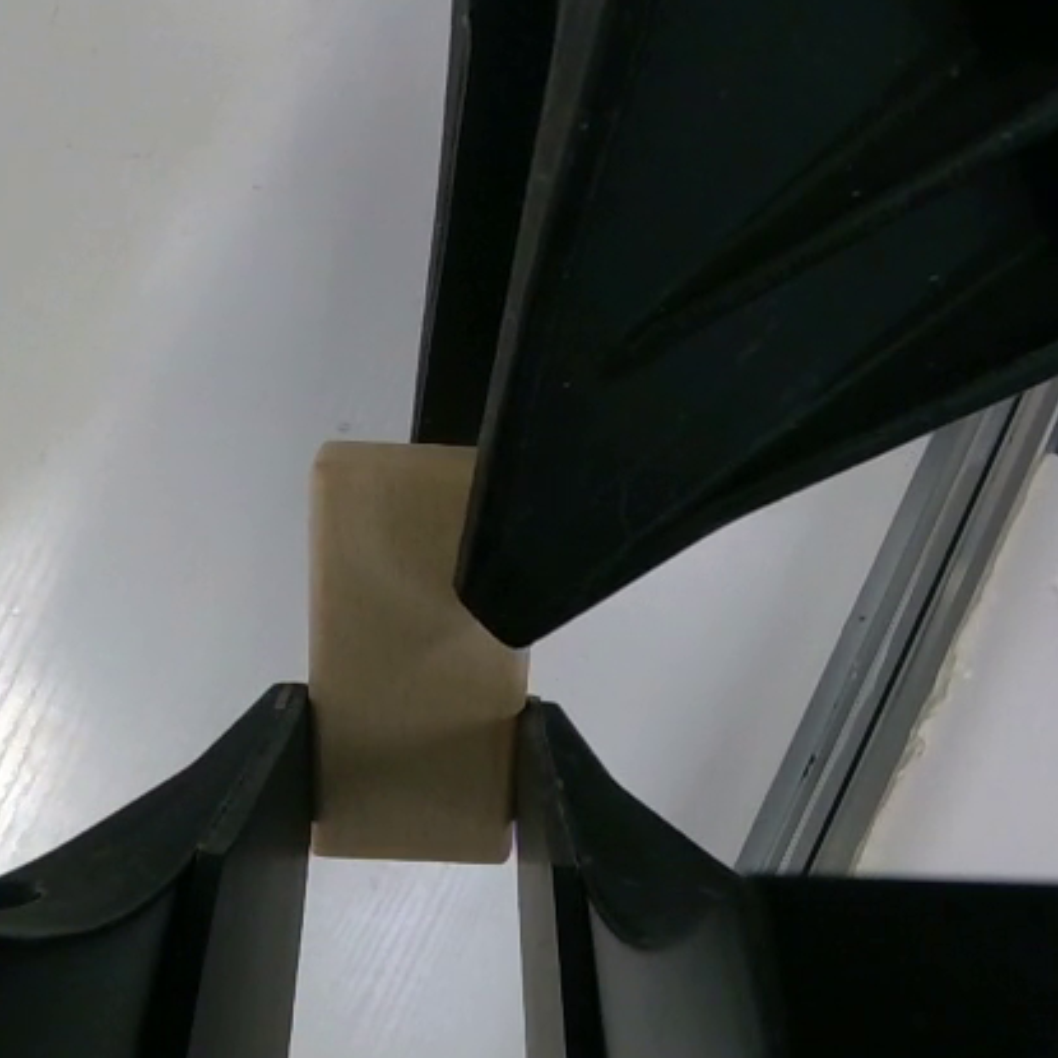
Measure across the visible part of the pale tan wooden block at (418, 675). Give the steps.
Real size ≈ 6.0 cm
Edge pixels: (418, 444), (418, 857)
Size in pixels = 857 − 444 = 413 px
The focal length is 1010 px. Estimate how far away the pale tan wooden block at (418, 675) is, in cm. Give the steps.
Depth = focal length × real size / size in pixels = 1010 × 6.0 / 413 = 14.7 cm
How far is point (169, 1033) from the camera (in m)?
0.075
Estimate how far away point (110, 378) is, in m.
0.283
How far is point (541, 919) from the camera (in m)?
0.106
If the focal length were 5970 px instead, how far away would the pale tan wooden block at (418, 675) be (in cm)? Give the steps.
Depth = focal length × real size / size in pixels = 5970 × 6.0 / 413 = 86.7 cm
